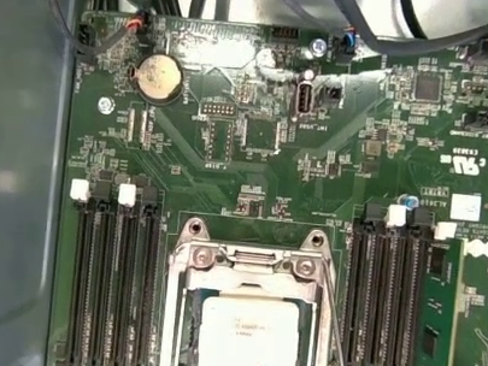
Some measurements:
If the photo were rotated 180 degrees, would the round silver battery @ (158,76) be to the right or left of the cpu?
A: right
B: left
A

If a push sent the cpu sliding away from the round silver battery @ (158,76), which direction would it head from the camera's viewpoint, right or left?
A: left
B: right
B

